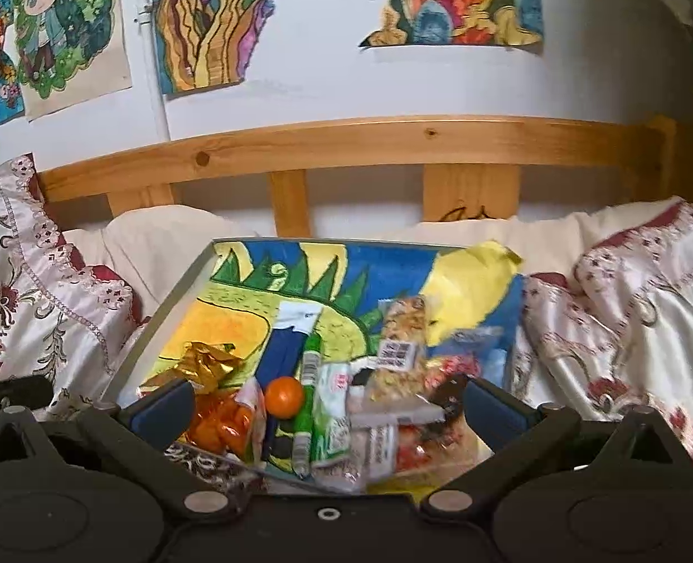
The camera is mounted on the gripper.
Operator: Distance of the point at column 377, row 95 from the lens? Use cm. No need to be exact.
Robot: approximately 50 cm
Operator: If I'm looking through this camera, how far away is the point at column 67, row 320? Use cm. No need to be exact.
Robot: approximately 41 cm
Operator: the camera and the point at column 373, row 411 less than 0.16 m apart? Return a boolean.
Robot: false
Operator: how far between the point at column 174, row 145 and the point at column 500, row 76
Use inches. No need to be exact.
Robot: approximately 17 in
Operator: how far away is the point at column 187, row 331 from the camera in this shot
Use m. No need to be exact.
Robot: approximately 0.44 m
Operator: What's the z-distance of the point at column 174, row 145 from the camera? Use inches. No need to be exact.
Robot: approximately 19 in
